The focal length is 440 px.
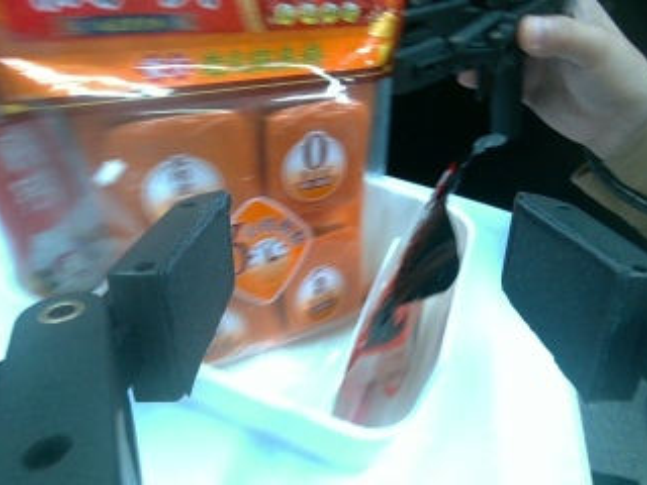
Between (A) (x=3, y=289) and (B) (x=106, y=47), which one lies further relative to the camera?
(A) (x=3, y=289)

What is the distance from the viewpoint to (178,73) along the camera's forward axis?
0.18 meters

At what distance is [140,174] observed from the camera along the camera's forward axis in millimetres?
189

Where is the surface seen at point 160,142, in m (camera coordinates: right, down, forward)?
(-0.069, -0.042, 0.188)

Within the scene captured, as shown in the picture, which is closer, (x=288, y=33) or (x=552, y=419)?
(x=288, y=33)

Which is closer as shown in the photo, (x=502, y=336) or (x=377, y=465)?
(x=377, y=465)

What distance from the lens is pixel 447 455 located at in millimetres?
242

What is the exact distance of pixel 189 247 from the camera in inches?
3.25

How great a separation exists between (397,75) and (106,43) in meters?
0.16

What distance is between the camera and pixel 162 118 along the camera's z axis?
18.6 cm

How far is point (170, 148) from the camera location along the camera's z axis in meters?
0.19

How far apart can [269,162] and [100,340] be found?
161 millimetres

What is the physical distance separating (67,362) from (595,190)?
384mm

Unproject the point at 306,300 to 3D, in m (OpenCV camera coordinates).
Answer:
(-0.010, 0.034, 0.262)

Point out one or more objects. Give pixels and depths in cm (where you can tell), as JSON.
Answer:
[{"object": "red packet", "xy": [405, 304]}, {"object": "bin", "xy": [302, 405]}, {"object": "orange bag", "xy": [221, 170], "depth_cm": 20.5}]

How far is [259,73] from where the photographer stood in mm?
200

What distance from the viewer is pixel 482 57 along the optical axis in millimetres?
257

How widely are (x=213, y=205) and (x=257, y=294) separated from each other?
147 millimetres
